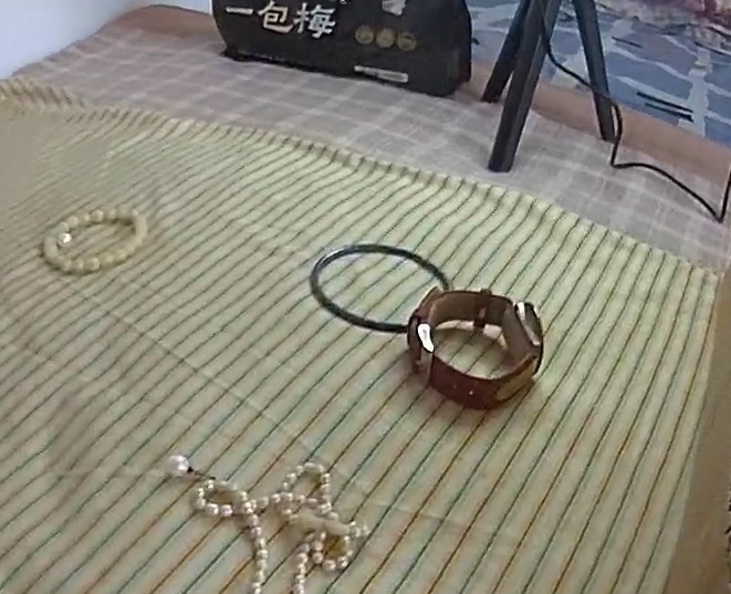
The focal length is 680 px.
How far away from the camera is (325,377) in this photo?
0.28m

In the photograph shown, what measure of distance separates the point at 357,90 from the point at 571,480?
1.312ft

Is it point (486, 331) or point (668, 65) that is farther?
point (668, 65)

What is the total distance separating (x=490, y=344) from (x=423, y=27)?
1.101 ft

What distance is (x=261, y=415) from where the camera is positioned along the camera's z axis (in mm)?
260

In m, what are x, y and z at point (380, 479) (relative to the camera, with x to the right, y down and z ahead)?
(0.006, 0.066, 0.240)

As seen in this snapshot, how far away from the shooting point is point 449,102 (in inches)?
21.74

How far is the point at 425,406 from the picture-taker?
0.27 m

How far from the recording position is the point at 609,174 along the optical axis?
467 millimetres

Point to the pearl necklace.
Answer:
(284, 579)

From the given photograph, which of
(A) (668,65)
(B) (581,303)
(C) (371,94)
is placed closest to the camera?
(B) (581,303)

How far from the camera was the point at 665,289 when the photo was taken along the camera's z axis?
0.35 metres

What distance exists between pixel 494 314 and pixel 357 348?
0.07 metres

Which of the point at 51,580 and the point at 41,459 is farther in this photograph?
the point at 41,459

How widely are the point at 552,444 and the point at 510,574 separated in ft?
0.21

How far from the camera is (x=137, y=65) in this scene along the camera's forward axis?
1.966ft

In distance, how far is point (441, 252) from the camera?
36.2cm

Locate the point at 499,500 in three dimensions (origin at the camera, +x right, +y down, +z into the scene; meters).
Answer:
(0.049, 0.072, 0.235)
